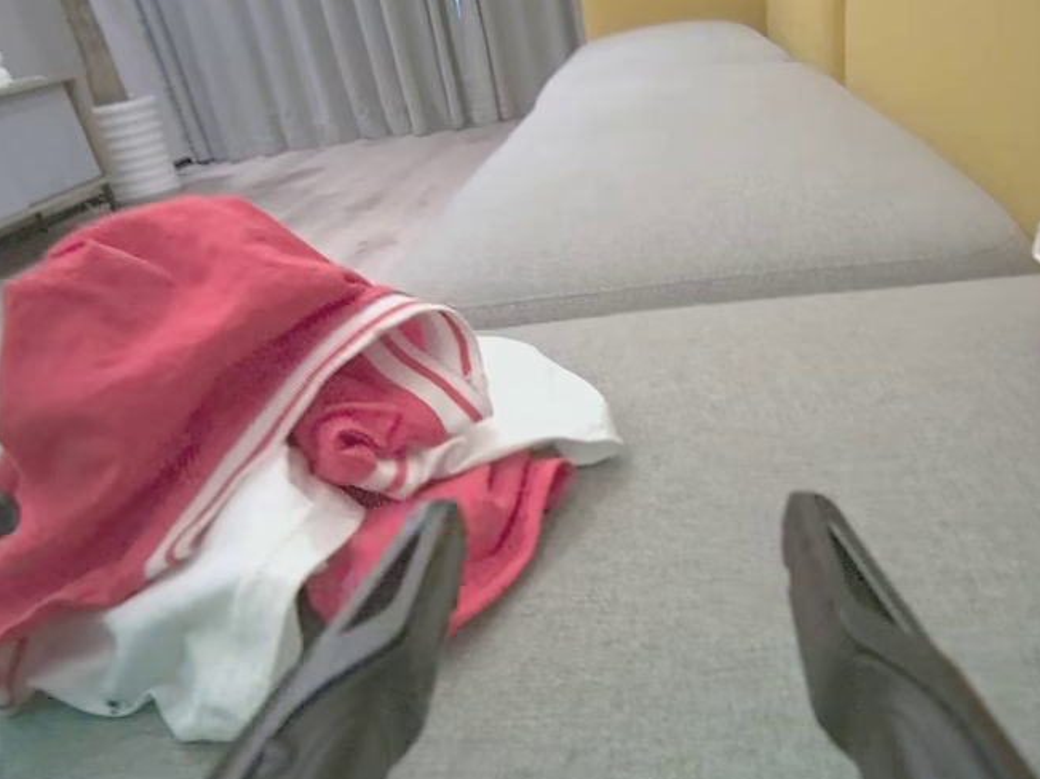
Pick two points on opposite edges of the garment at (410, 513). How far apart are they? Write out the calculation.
Real size: about 18.9 cm
Edges: (66, 702), (605, 407)
Size in pixels = sqrt((605 - 66)^2 + (702 - 407)^2) = 614 px
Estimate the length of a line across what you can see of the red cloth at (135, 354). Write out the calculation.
Real size: about 9.3 cm
Edges: (73, 234), (217, 510)
Size in pixels = sqrt((217 - 73)^2 + (510 - 234)^2) = 311 px
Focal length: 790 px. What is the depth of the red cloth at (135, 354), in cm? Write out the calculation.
Distance from the camera = focal length * real size / size in pixels = 790 * 9.3 / 311 = 23.6 cm
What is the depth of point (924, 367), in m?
0.332
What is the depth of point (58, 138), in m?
2.514
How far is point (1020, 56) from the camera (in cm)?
66.7
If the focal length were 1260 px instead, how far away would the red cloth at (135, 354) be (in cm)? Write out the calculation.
Distance from the camera = focal length * real size / size in pixels = 1260 * 9.3 / 311 = 37.7 cm
